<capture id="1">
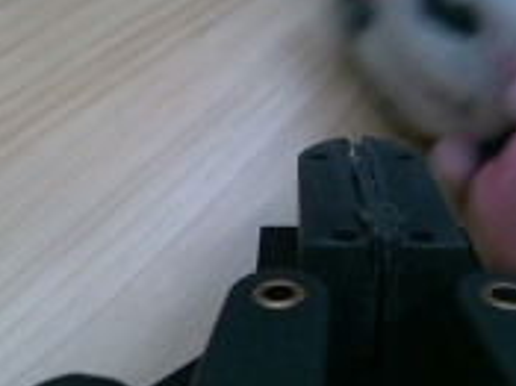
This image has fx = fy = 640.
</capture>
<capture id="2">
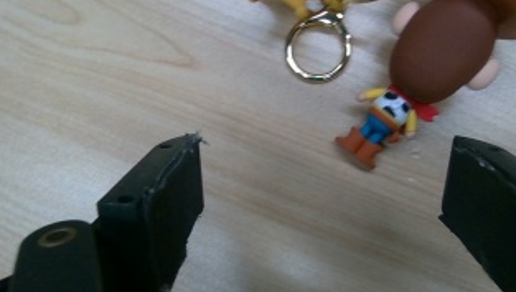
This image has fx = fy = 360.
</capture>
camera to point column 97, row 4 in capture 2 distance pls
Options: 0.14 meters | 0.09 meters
0.14 meters
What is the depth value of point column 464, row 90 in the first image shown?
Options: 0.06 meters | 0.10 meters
0.10 meters
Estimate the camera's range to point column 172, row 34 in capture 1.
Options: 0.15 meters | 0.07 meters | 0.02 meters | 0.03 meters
0.15 meters
